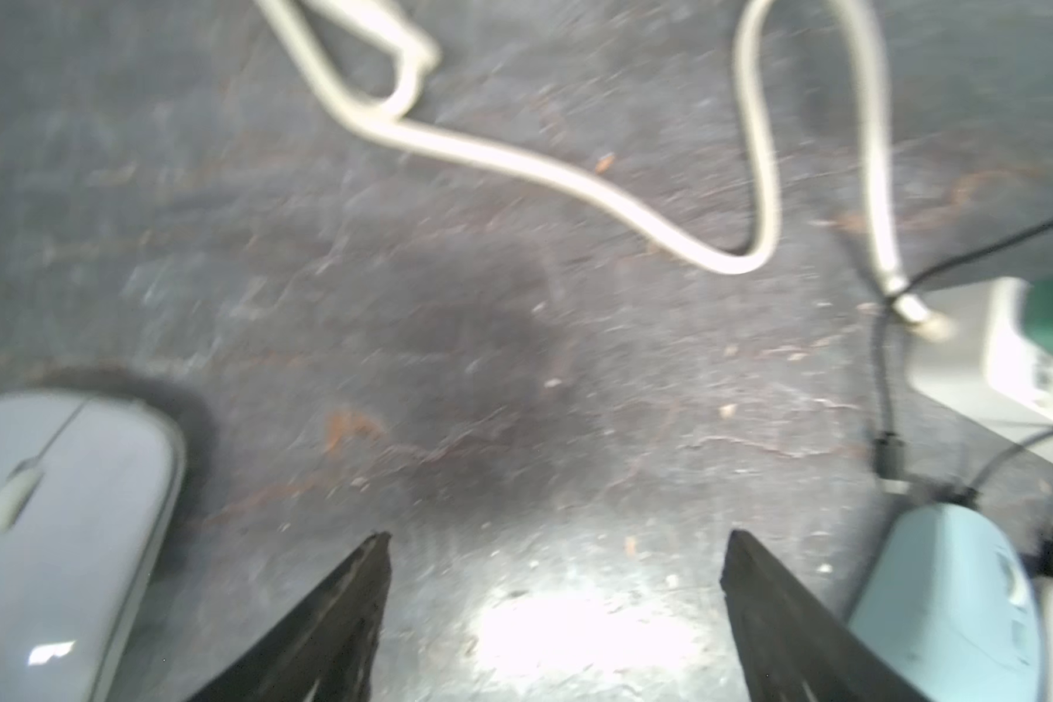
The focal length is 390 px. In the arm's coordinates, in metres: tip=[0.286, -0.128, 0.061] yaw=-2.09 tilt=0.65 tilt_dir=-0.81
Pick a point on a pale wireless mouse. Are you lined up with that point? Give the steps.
Pale wireless mouse: pixel (109, 474)
Going straight down, the gripper lands at: (524, 509)
Gap right in the picture ≈ -0.116 m
Gap up in the picture ≈ 0.018 m
Picture right, in the arm's axes = (cos(yaw), sin(yaw)) = (cos(-2.09), sin(-2.09)) = (-0.496, -0.868)
Picture up, in the arm's axes = (-sin(yaw), cos(yaw)) = (0.868, -0.496)
Move = gap right × picture right + gap up × picture up = -0.116 × (-0.496, -0.868) + 0.018 × (0.868, -0.496) = (0.073, 0.092) m
New position = tip + move = (0.286, -0.128) + (0.073, 0.092) = (0.359, -0.036) m
Length of the move = √(0.073² + 0.092²) = 0.117 m
Lined up (within 0.02 m)? 0.117 ≥ 0.02, so no
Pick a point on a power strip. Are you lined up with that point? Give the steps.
Power strip: pixel (987, 371)
Going straight down, the gripper lands at: (524, 509)
Gap right in the picture ≈ 0.186 m
Gap up in the picture ≈ 0.046 m
Picture right, in the arm's axes = (cos(yaw), sin(yaw)) = (cos(-2.09), sin(-2.09)) = (-0.496, -0.868)
Picture up, in the arm's axes = (-sin(yaw), cos(yaw)) = (0.868, -0.496)
Move = gap right × picture right + gap up × picture up = 0.186 × (-0.496, -0.868) + 0.046 × (0.868, -0.496) = (-0.052, -0.184) m
New position = tip + move = (0.286, -0.128) + (-0.052, -0.184) = (0.234, -0.312) m
Length of the move = √((-0.052)² + (-0.184)²) = 0.191 m
Lined up (within 0.02 m)? 0.191 ≥ 0.02, so no
